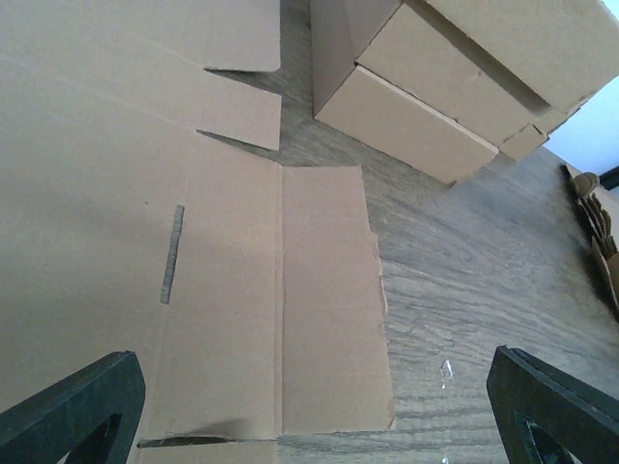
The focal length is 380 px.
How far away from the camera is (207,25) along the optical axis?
300mm

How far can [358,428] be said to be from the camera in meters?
0.188

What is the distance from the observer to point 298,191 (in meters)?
0.267

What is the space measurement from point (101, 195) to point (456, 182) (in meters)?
0.339

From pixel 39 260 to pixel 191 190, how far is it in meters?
0.086

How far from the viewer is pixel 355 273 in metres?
0.233

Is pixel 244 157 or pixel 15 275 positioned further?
pixel 244 157

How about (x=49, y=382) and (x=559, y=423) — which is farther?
(x=49, y=382)

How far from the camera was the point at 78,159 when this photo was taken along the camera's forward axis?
197 millimetres

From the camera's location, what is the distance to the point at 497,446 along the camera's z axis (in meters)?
0.268

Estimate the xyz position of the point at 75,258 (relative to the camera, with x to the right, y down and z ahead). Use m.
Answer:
(-0.111, 0.011, 0.175)

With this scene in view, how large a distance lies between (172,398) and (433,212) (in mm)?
289

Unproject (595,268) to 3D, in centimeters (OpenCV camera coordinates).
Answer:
(41.3, 4.8, 54.9)

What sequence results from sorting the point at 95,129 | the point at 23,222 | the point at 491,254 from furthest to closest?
the point at 491,254
the point at 95,129
the point at 23,222

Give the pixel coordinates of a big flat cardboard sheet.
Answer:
[194, 251]

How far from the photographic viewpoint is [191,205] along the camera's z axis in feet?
0.731

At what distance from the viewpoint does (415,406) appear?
9.70 inches

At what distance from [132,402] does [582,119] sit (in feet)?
2.732
